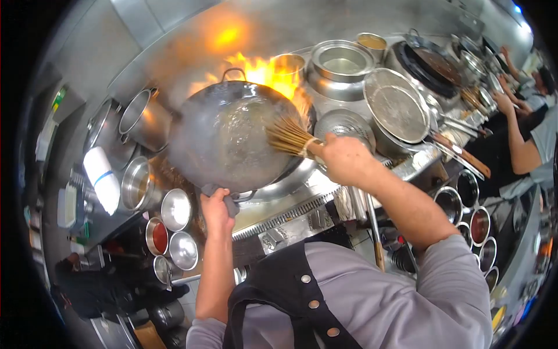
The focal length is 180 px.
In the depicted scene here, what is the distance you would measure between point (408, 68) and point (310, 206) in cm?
85.5

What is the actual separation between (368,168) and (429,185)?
1705mm

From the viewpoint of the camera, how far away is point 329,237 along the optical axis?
4.171 feet

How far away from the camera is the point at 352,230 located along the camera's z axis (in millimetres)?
1254

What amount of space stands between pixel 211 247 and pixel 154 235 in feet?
1.737

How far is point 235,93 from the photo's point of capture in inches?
23.81

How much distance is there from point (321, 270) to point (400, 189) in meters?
0.189

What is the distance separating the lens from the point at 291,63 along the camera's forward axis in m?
0.725

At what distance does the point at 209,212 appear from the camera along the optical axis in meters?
0.343

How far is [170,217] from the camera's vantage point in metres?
0.570

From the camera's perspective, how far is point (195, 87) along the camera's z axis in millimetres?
537

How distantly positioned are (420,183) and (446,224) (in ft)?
6.339

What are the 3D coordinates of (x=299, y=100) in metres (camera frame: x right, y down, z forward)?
(0.013, -0.249, 0.602)

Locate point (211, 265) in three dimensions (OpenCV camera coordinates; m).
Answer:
(-0.172, 0.191, 0.301)

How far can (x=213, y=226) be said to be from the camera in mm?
331

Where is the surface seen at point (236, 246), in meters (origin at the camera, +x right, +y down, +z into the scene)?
(-0.216, 0.273, 0.588)

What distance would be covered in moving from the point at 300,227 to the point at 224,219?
29.5 centimetres

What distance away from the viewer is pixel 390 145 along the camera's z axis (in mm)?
647
